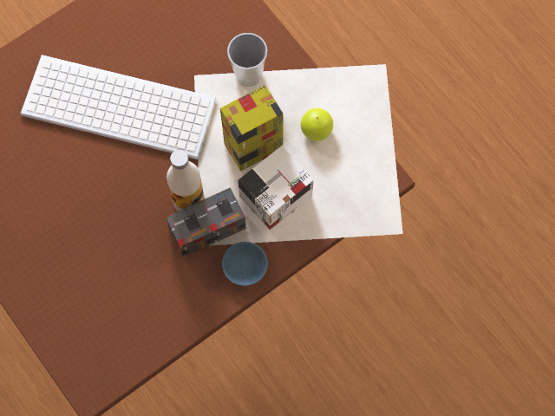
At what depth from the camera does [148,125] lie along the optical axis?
2.24 m

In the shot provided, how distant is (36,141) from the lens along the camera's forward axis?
224.8cm

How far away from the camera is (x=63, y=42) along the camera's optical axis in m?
2.31

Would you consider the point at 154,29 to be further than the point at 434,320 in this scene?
No

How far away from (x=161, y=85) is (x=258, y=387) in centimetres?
106.9

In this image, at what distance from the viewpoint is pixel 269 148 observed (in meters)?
2.20

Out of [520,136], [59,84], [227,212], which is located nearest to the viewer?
[227,212]

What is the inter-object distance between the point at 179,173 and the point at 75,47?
1.486ft

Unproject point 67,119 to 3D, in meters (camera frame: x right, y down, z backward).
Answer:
(-0.406, -0.172, -2.244)

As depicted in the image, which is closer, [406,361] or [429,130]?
[406,361]

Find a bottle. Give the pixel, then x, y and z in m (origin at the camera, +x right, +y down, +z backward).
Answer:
(184,181), at (-0.164, -0.047, -2.046)

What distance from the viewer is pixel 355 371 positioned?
3.06 metres

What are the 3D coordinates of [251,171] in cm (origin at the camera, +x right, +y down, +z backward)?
(-4.7, -6.8, -212.6)

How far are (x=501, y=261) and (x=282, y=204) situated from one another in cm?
121.7

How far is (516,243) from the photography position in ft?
10.40

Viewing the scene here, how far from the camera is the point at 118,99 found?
88.85 inches

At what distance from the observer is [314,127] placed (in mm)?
2197

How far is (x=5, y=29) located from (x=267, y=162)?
1.52 metres
